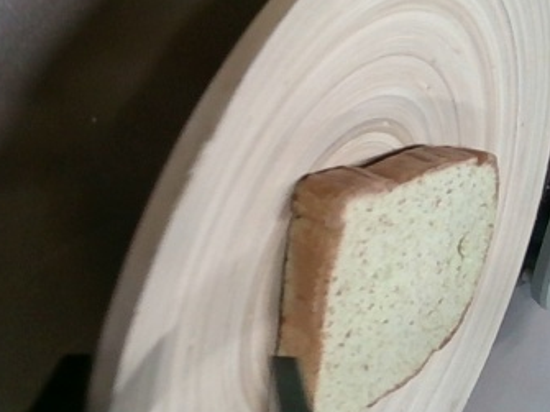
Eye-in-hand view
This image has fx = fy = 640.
Report the depth value at the plate at 380,51. Answer in a sentence. -> It's 21 cm away.
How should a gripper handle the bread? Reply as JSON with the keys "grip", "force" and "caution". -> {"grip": "close on opposite sides of the bread", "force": "light", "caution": "it may be soft, so avoid squashing or tearing it"}
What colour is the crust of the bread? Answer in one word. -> Brown
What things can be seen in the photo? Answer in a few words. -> Bread slices, a round ringed board or plate, dark gripper tips
I'm wondering how far the spot at 296,342 is from the toast at 404,266. Tell me briefly. -> Around 5 cm, point to point.
